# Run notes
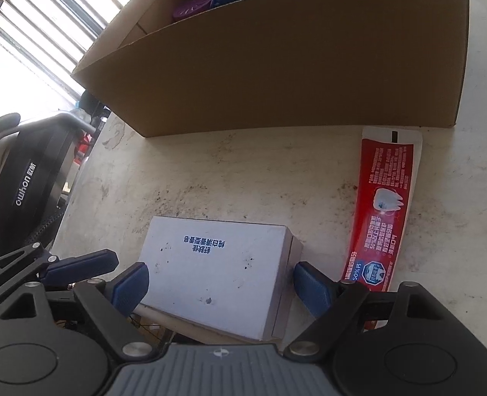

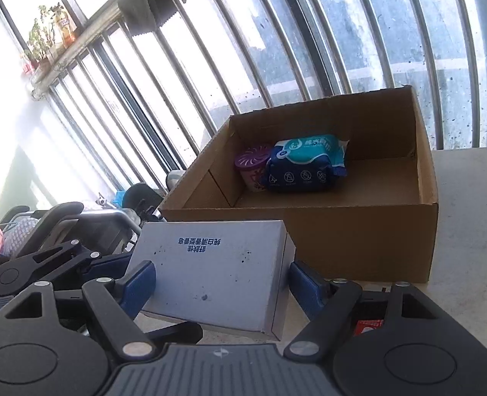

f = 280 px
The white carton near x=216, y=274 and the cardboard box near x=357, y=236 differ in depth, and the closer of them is the white carton.
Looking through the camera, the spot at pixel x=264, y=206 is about 47.4 cm away.
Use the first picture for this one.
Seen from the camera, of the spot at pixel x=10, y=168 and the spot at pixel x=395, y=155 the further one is the spot at pixel x=10, y=168.
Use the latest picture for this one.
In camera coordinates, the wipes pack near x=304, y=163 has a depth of 42.2 cm.
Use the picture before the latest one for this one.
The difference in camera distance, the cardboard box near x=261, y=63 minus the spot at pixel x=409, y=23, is 6.2 cm.
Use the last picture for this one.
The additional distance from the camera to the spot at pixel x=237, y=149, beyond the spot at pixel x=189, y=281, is 38.5 cm.
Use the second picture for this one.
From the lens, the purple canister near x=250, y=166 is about 47.5 cm away.
